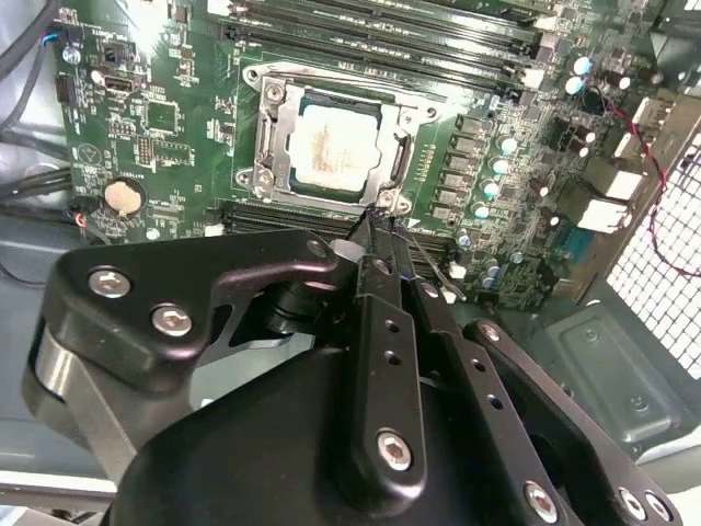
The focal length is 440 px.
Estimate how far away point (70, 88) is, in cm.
21.6
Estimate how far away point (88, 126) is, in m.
0.229
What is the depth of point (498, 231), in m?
0.269
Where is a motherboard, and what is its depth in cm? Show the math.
Location: (222, 117)
Endpoints: (71, 154), (678, 154)
Apparent size = 678 - 71 = 607 px
Actual size: about 31.4 cm
Depth = focal length * actual size / apparent size = 440 * 31.4 / 607 = 22.8 cm
